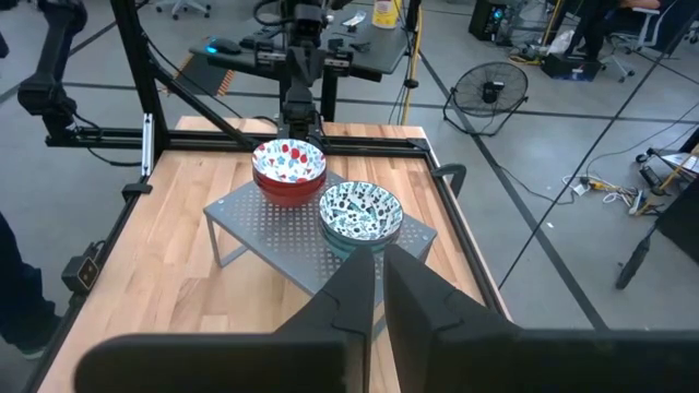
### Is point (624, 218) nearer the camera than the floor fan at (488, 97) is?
Yes.

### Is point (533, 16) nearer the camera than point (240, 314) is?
No.

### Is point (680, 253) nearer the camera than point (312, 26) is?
No.

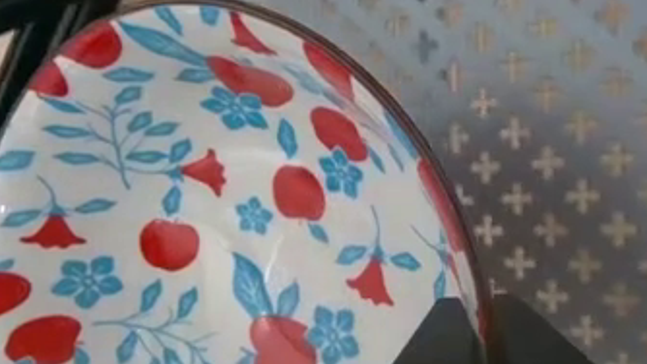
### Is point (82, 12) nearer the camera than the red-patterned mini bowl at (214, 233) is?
No.

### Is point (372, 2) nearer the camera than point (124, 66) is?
No.

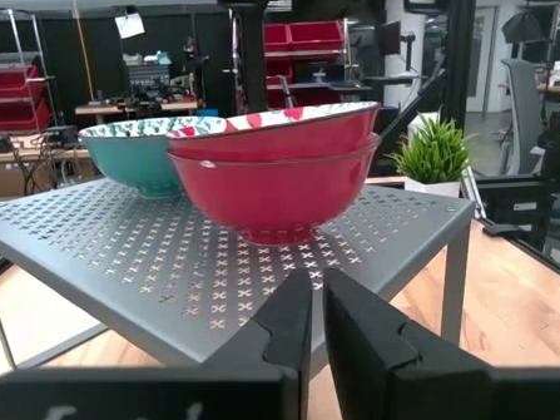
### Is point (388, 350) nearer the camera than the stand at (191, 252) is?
Yes.

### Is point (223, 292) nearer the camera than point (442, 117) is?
Yes.

